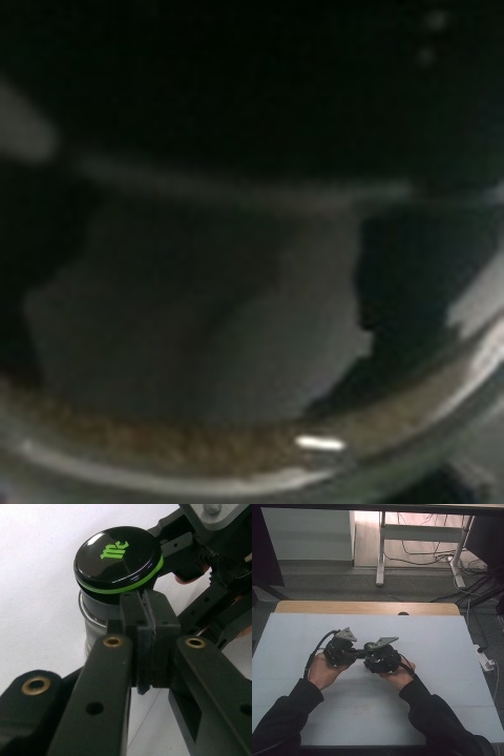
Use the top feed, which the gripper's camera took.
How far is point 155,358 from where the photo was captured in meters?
0.043

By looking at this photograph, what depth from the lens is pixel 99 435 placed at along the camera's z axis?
0.154ft

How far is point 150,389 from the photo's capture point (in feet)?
0.147

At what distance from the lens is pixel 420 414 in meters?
0.053

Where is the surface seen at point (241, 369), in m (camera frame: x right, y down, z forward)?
(-0.001, 0.005, 0.044)

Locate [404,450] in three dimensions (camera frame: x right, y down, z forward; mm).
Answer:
(7, 9, 53)

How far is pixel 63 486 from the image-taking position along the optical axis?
0.156ft

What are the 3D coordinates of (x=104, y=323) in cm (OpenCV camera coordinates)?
(-0.6, 0.3, 4.1)

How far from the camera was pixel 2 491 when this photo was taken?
0.166ft

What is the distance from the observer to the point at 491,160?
0.035 meters

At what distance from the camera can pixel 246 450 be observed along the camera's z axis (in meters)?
0.049

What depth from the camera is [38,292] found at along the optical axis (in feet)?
0.132
